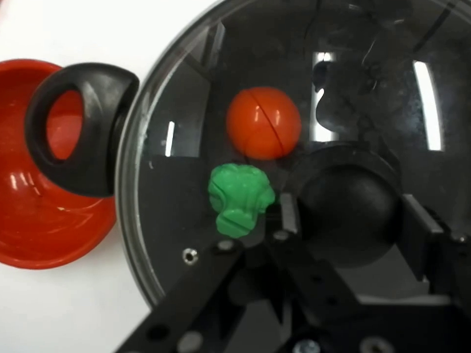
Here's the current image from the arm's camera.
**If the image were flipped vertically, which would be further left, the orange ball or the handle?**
the handle

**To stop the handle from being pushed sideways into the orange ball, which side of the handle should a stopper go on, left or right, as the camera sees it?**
right

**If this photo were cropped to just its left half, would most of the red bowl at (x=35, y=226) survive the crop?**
yes

